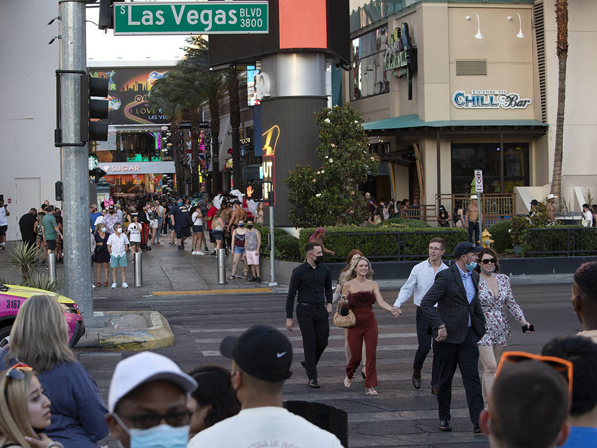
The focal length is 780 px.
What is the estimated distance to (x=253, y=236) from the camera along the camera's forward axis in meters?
22.0

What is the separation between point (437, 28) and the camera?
113 ft

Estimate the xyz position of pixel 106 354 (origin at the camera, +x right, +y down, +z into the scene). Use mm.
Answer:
(-2990, 2030, 12083)

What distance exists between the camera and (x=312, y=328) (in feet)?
32.8

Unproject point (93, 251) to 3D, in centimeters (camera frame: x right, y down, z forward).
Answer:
(-555, 75, 2109)

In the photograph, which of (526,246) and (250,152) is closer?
(526,246)

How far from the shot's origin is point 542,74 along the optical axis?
34.7m

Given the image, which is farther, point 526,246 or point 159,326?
point 526,246

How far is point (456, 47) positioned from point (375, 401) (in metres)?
28.5

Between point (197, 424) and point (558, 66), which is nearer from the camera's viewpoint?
point (197, 424)

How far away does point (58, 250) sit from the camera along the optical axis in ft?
84.3

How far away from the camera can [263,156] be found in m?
27.2

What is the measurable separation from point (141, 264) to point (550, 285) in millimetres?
11082

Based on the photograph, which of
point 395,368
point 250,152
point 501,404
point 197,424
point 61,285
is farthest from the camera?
point 250,152

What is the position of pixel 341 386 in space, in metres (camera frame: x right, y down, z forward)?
(0.54, 2.05, 9.84)

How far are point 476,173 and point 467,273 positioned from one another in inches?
666

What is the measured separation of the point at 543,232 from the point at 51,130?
81.2 feet

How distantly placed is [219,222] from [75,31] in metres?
13.7

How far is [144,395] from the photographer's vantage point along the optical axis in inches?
102

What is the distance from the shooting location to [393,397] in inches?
362

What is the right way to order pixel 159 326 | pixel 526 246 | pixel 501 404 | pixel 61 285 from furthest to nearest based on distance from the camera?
pixel 526 246 > pixel 61 285 > pixel 159 326 > pixel 501 404

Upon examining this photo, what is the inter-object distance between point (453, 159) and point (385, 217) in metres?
5.53

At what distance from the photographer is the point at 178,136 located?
7443cm
